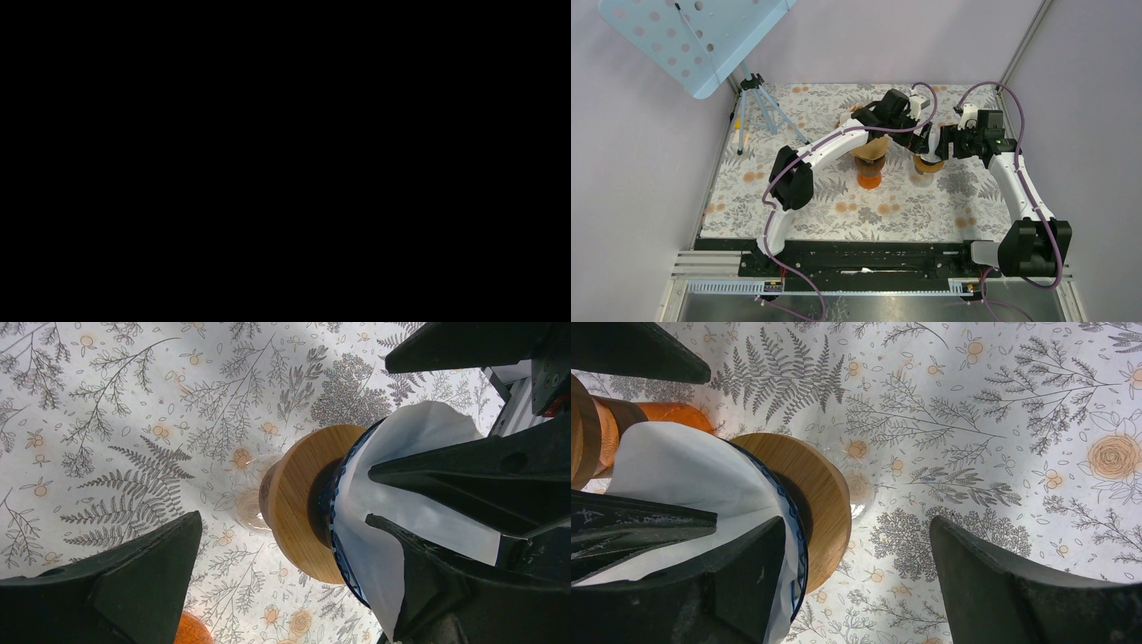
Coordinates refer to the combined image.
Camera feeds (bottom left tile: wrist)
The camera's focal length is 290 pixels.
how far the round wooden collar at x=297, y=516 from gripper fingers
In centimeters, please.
2.0cm
